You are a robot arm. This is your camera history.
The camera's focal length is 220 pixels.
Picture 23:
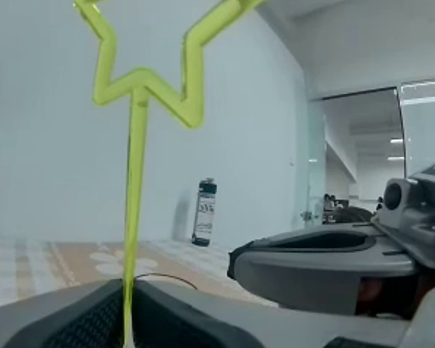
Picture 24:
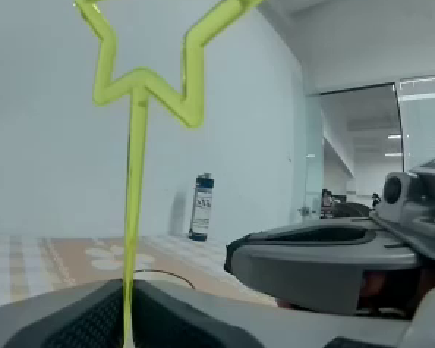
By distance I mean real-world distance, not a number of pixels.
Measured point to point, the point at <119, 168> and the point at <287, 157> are 1612 millimetres apart.
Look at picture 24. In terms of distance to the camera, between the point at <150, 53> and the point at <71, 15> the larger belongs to the point at <150, 53>.
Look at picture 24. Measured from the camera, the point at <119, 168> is 673 millimetres away.
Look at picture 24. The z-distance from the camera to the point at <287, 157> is 1990 millimetres.
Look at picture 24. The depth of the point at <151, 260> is 535 millimetres.
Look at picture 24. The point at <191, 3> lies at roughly 971 millimetres from the camera.
